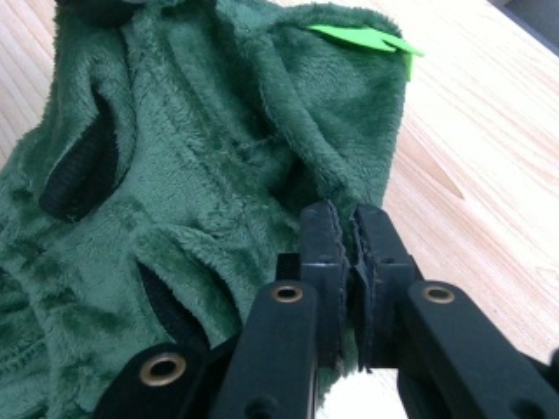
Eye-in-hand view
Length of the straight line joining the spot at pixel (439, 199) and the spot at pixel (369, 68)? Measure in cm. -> 15.1
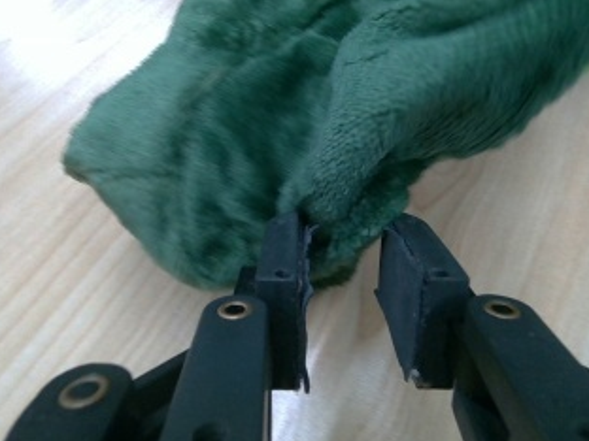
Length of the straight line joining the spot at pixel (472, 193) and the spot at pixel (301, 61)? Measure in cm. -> 9.3
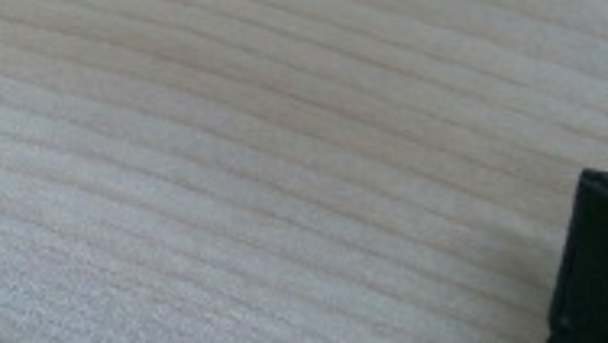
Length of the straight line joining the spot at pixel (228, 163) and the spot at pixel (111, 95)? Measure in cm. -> 2.1
